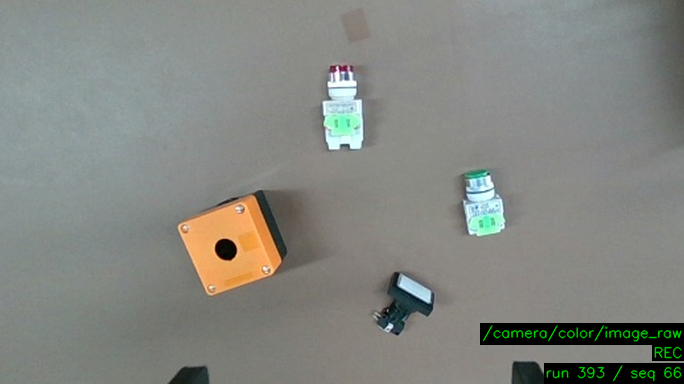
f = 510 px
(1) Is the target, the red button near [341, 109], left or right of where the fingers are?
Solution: left
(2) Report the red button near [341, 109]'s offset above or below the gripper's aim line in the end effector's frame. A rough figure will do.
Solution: 10 cm up
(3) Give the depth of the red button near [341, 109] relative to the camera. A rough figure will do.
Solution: about 50 cm
